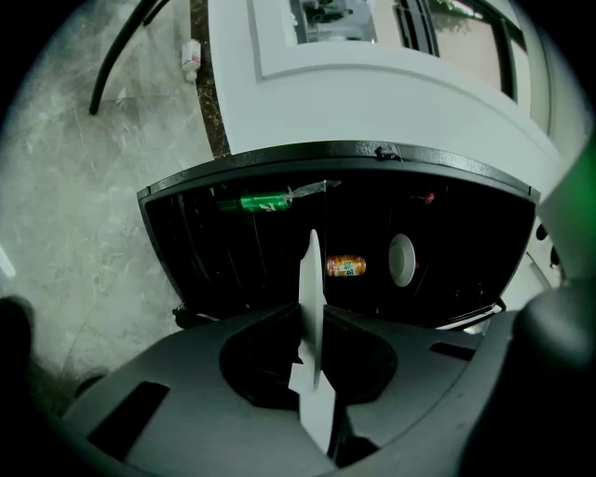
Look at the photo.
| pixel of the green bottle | (263,202) |
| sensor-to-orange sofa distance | Not in this picture |
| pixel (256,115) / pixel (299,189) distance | 0.422 meters |
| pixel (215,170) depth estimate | 0.170 meters |
